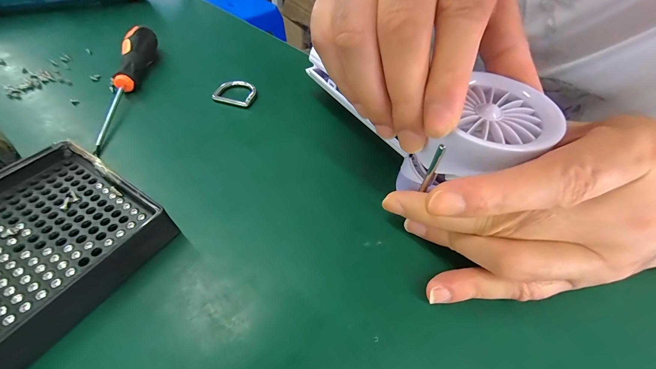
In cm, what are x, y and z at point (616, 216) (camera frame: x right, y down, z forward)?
(11.6, 1.3, 11.2)

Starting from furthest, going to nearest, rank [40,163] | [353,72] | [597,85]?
[597,85] > [40,163] > [353,72]

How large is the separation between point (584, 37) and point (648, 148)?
11.4cm

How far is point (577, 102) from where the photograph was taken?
21.2 cm

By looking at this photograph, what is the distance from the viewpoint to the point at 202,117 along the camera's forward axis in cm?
23.0

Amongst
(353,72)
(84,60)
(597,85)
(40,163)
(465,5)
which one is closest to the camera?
(465,5)

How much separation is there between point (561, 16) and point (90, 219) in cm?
30.2

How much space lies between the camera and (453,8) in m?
0.109

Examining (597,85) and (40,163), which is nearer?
(40,163)

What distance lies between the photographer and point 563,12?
17.7 cm

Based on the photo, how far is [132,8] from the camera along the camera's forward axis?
1.131 ft

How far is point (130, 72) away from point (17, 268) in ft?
0.548

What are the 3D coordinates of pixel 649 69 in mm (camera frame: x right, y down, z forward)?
(192, -69, 167)

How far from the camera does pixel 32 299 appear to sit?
118mm

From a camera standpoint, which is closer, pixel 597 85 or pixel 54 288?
pixel 54 288

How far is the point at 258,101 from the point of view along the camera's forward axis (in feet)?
0.777

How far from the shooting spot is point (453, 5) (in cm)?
10.9

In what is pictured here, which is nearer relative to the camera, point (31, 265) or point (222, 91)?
point (31, 265)

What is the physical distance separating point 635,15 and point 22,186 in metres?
0.353

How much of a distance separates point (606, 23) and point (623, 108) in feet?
0.203

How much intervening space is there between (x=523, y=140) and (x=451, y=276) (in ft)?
0.241

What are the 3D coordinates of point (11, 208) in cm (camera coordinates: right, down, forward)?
(-16.3, 1.2, 14.3)

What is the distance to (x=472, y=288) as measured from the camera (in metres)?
0.137
